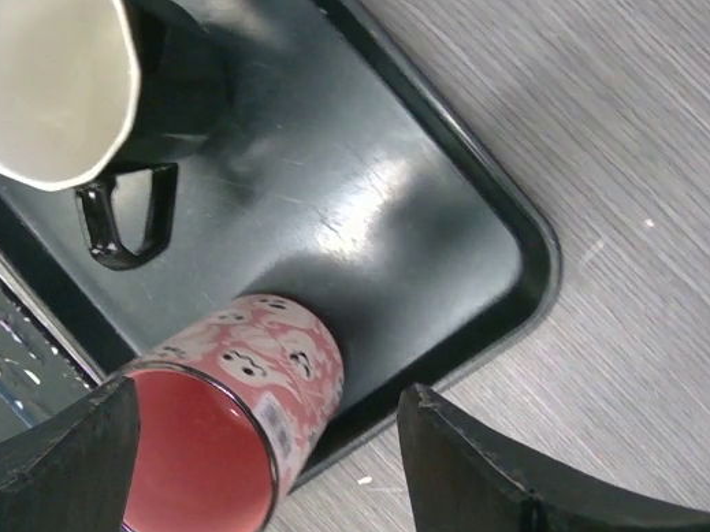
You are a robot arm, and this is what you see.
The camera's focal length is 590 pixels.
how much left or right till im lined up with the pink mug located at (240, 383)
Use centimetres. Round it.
I'd say 1 cm to the left.
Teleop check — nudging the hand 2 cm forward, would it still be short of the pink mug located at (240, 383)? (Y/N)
Y.
